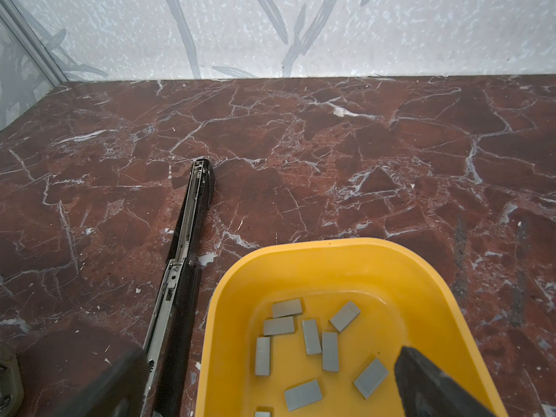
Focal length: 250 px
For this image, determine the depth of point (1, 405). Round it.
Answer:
approximately 0.20 m
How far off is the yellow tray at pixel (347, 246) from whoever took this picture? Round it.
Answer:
approximately 0.20 m
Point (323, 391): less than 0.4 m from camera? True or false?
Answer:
true
